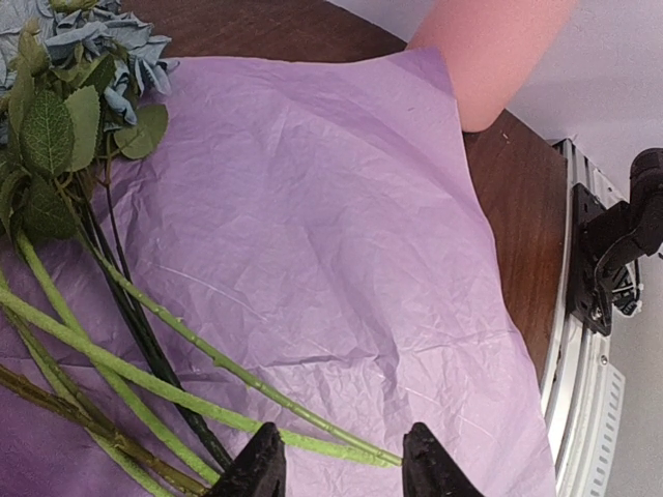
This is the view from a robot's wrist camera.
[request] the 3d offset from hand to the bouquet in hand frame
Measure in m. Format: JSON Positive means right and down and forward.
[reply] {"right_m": -0.163, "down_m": -0.136, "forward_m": 0.122}
